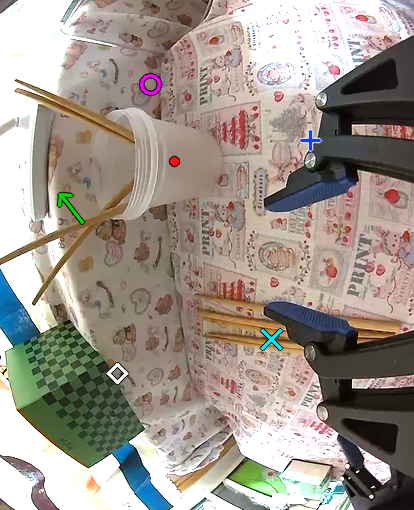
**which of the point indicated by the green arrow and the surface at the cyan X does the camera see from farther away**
the surface at the cyan X

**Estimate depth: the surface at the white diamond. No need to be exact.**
9 in

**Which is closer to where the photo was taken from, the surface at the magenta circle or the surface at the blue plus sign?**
the surface at the blue plus sign

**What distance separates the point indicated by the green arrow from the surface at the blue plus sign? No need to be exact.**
9 in

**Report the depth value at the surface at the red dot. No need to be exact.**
6 in

